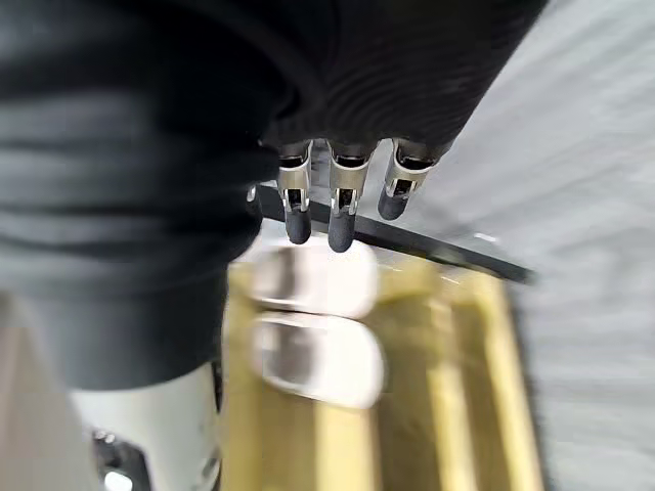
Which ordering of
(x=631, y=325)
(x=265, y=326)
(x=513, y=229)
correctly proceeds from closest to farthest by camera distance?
(x=265, y=326)
(x=631, y=325)
(x=513, y=229)

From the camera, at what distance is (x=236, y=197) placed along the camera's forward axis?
0.054 m

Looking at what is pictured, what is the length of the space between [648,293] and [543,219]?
0.613 feet

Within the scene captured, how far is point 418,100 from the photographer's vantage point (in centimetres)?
6.5

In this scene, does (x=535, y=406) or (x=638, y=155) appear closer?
(x=638, y=155)

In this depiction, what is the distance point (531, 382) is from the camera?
1.794 ft

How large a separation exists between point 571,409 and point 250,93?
67.3cm

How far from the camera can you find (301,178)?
0.138 meters

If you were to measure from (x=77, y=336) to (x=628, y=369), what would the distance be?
25.72 inches

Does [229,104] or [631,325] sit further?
[631,325]

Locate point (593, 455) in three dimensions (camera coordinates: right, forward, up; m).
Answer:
(0.422, 0.463, -0.303)

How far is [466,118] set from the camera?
0.085 meters

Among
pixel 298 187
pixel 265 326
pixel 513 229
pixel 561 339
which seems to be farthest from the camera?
pixel 513 229

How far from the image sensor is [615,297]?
0.470 meters

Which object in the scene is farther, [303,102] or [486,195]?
[486,195]

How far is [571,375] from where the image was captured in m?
0.502

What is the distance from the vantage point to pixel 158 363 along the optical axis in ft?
0.175

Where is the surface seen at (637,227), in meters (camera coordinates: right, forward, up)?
(0.483, 0.458, 0.048)

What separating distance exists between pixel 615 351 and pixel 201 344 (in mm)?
633

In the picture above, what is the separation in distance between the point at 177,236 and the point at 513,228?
691 millimetres

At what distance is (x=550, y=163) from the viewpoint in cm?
56.8

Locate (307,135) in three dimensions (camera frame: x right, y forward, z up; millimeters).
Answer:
(-3, 73, 29)

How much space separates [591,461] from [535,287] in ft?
0.915
